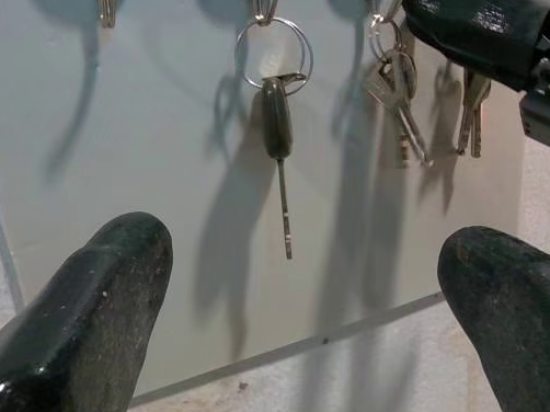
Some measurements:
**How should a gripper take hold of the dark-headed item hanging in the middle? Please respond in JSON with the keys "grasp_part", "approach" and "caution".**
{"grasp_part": "the thick dark head", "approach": "close the fingers gently from the left and right sides, then lift the ring off its hook", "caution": "avoid bending the thin blade or striking the neighbouring items"}

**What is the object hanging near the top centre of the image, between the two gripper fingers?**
It is a key with a dark head, hanging from a metal ring.

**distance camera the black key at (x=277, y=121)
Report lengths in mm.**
Looks like 175 millimetres.

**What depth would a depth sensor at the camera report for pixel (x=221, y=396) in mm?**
Depth: 230 millimetres.

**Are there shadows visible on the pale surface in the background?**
Yes, there are shadows.

